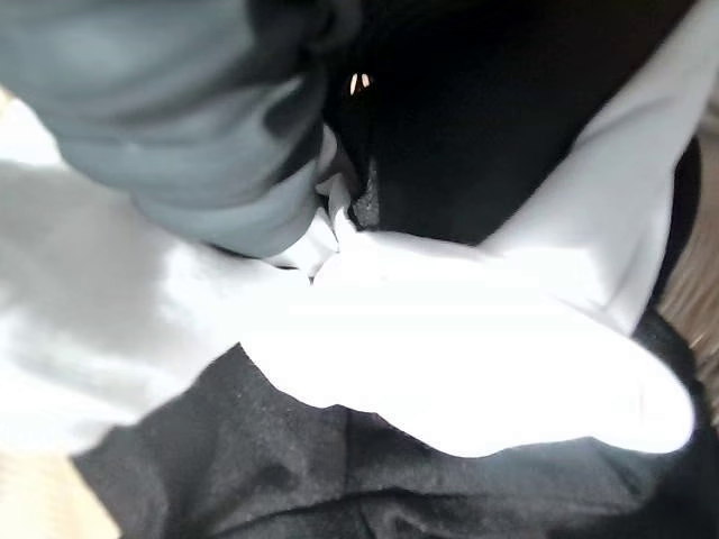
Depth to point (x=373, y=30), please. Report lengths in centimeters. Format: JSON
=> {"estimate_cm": 14.2}
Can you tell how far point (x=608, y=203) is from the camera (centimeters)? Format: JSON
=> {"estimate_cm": 10.0}
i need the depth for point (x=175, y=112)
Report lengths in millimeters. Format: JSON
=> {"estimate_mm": 79}
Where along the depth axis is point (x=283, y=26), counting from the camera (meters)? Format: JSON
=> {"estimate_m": 0.064}
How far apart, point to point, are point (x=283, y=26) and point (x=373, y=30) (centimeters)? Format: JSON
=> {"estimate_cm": 9.8}
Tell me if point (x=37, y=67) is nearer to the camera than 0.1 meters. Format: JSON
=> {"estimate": true}
